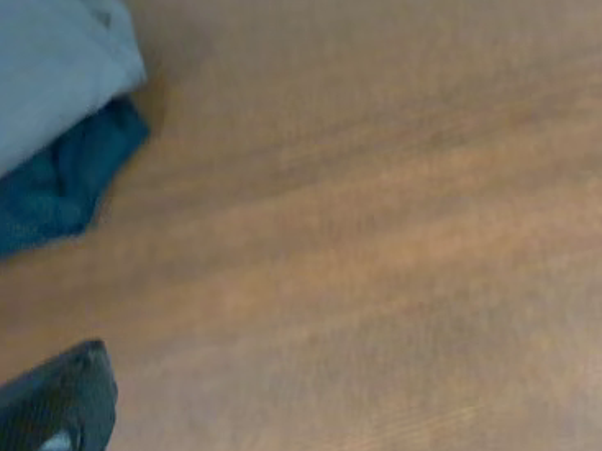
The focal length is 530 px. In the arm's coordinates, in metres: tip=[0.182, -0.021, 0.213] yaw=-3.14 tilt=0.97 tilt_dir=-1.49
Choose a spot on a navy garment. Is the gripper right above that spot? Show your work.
Navy garment: at (30, 202)
Spot straight below the gripper: (416, 437)
Gap right in the picture ≈ -0.245 m
Gap up in the picture ≈ 0.132 m
Picture right, in the arm's axes = (cos(yaw), sin(yaw)) = (cos(-3.14), sin(-3.14)) = (-1.000, -0.002)
Picture up, in the arm's axes = (-sin(yaw), cos(yaw)) = (0.002, -1.000)
Move = gap right · picture right + gap up · picture up = -0.245 · (-1.000, -0.002) + 0.132 · (0.002, -1.000) = (0.245, -0.132) m
Target = tip + move = (0.182, -0.021) + (0.245, -0.132) = (0.427, -0.153) m
Length of the move = √(0.245² + (-0.132)²) = 0.278 m
Lined up (within 0.02 m)? 0.278 ≥ 0.02, so no
